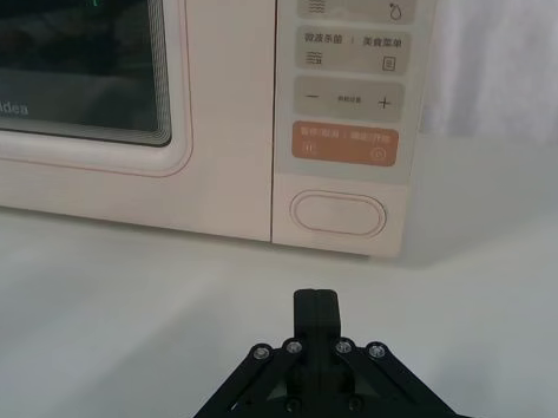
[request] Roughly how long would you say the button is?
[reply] Roughly 58 millimetres.
